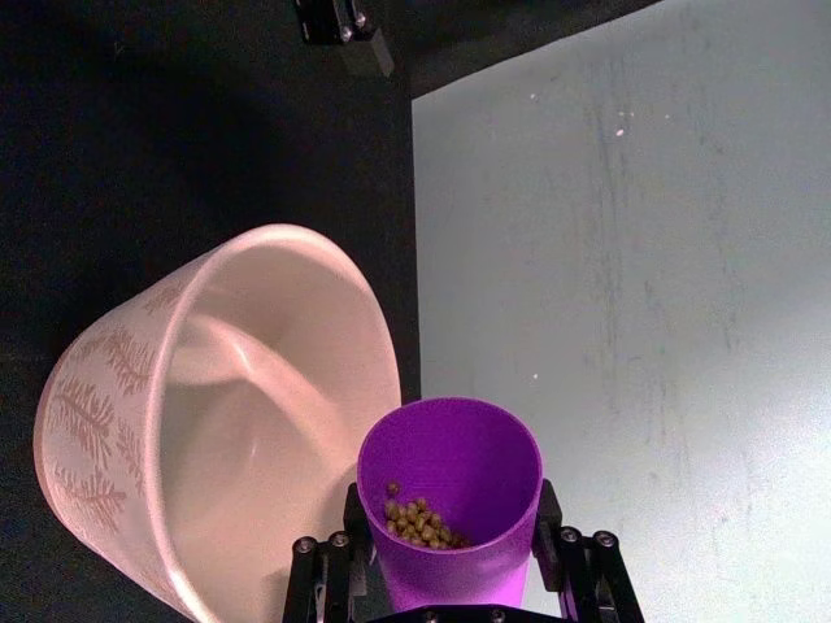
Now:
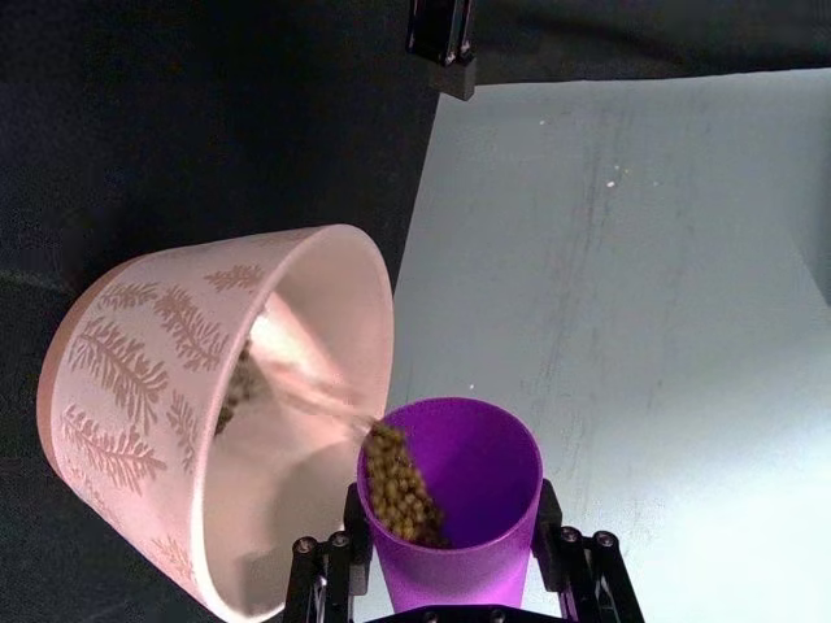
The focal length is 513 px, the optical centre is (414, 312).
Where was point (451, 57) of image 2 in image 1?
[347, 34]
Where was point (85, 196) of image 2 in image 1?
[36, 268]
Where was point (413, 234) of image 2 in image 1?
[437, 241]
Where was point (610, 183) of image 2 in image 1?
[620, 131]
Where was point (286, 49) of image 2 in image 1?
[220, 89]
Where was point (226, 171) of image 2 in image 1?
[186, 216]
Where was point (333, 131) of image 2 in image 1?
[297, 155]
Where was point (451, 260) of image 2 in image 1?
[480, 255]
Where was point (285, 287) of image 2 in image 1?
[264, 309]
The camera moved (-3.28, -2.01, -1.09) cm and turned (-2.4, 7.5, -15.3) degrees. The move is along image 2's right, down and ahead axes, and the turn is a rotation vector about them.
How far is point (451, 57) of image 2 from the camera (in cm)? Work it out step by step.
In image 1: (347, 34)
Lens distortion: small
Without the rotation = (347, 34) rotated by (2.4, -7.5, 15.3) degrees = (358, -17)
Parallax in x = 358 - 451 = -93 px
Pixels from centre = 358 - 414 = -56 px
Depth = (focal length × move right - pixels from centre × move ahead) / parallax = (513 × (-3.28) - (-56) × (-1.09)) / (-93) = (-1682.64 - 61.04) / (-93) = -1743.68 / (-93) = 18.7 cm
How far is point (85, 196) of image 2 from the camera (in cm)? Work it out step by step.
In image 1: (36, 268)
Lens distortion: small
Without the rotation = (36, 268) rotated by (2.4, -7.5, 15.3) degrees = (-50, 120)
Parallax in x = -50 - 85 = -135 px
Pixels from centre = -50 - 414 = -464 px
Depth = (focal length × move right - pixels from centre × move ahead) / parallax = (513 × (-3.28) - (-464) × (-1.09)) / (-135) = (-1682.64 - 505.76) / (-135) = -2188.4 / (-135) = 16.2 cm
